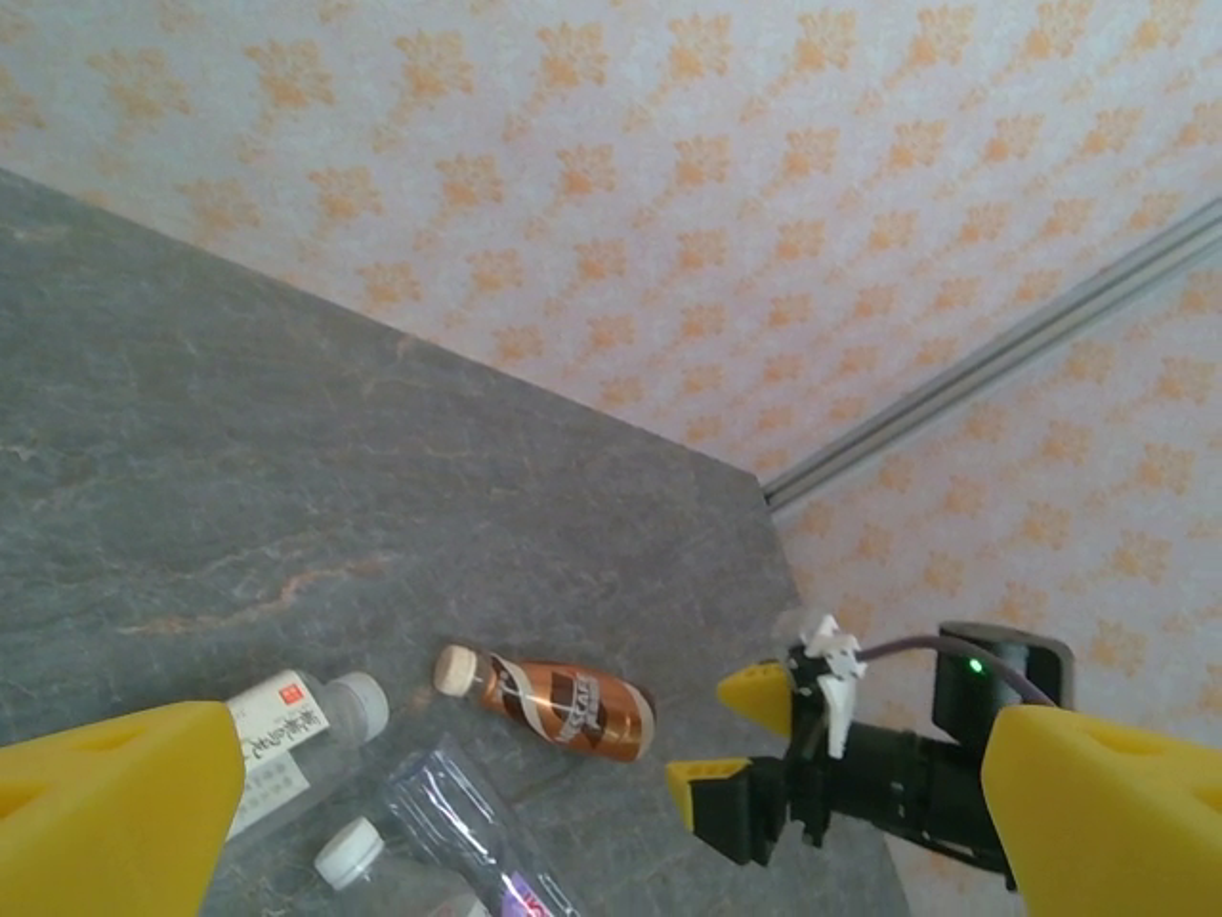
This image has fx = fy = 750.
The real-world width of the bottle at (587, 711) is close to 4.8 cm.
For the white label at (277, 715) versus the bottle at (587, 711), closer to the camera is the white label.
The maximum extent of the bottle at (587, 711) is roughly 16.6 cm.
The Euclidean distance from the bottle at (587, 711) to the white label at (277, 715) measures 21.6 cm.
